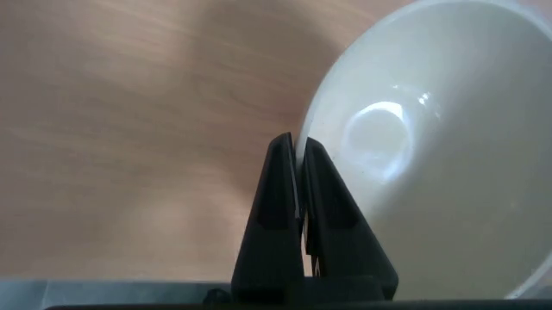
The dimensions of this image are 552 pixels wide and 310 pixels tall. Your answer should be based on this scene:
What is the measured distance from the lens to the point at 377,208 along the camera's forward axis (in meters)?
0.181

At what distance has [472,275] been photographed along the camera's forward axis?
0.151m

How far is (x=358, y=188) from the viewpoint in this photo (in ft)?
0.579

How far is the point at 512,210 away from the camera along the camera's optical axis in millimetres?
157

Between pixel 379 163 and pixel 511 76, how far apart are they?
0.081m

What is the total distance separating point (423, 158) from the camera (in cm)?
18.2

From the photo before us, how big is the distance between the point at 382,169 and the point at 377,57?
0.073 metres

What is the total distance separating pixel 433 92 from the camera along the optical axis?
16.7 cm

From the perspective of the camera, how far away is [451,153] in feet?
0.579

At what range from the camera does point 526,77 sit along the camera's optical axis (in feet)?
0.462

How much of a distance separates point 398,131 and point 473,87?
0.046m

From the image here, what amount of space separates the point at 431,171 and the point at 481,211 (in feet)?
0.116

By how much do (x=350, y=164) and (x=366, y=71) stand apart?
5.6 centimetres

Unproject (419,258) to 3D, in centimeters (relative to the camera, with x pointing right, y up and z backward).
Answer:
(8.5, -5.8, -16.3)

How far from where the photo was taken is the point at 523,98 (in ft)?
0.483

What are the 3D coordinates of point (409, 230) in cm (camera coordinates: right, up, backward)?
(8.4, -4.5, -17.5)

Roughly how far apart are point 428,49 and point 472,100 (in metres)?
0.045

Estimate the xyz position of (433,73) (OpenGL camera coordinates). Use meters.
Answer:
(0.090, 0.049, -0.159)
